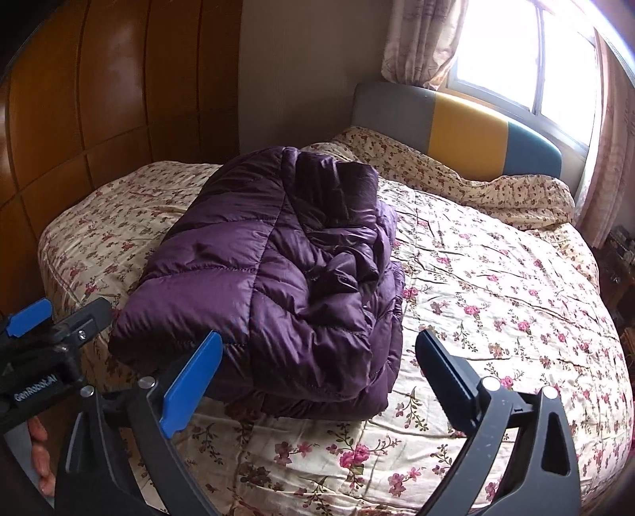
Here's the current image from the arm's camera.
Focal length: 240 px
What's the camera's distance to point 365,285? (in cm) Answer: 18.9
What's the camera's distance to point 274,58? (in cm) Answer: 113.9
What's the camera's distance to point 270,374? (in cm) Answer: 13.2
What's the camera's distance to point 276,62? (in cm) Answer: 115.4
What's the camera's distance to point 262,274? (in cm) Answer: 17.8
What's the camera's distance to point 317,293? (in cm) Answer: 17.9
